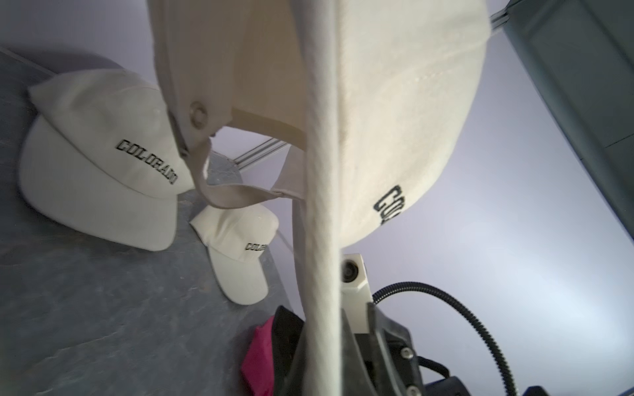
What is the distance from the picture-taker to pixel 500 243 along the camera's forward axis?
0.615 meters

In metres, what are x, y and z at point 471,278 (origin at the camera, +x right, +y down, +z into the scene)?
(0.427, 0.219, 0.627)

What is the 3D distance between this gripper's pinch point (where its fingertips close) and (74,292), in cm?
26.0

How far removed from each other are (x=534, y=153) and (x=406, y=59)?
30.24 inches

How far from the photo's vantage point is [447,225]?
63.7 centimetres

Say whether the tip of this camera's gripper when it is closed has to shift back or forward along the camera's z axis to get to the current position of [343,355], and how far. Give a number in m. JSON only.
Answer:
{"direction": "back", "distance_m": 0.032}

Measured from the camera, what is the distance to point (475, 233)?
2.053 ft

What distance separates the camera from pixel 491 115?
24.34 inches

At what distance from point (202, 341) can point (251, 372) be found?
95 millimetres

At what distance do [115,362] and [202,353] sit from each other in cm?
11.0

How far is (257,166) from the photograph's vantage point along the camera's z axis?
0.755 m

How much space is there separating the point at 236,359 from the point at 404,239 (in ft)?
1.643

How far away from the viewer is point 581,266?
578 mm

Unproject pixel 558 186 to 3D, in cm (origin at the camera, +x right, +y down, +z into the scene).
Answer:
(63.6, -2.0, 59.2)

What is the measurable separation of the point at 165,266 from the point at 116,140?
0.540 feet

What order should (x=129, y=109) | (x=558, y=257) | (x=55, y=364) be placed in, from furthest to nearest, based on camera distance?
(x=558, y=257), (x=129, y=109), (x=55, y=364)

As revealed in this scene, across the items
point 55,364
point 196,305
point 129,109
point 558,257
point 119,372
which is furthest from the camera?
point 558,257

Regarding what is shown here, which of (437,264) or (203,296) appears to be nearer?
(203,296)

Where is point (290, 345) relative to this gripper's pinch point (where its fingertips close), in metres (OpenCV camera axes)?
(-0.018, 0.035, 0.040)

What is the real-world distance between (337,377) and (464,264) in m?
0.708

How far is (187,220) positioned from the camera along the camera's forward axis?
1.275 ft

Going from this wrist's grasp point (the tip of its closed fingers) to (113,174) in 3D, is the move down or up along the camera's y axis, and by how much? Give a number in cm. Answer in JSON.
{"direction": "up", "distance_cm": 7.4}

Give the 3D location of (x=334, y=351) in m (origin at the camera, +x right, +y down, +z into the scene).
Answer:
(0.004, 0.041, 0.063)

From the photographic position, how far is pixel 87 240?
0.238 m

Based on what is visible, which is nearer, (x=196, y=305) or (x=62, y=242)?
(x=62, y=242)

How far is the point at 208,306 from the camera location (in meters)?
0.349

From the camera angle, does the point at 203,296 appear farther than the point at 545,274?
No
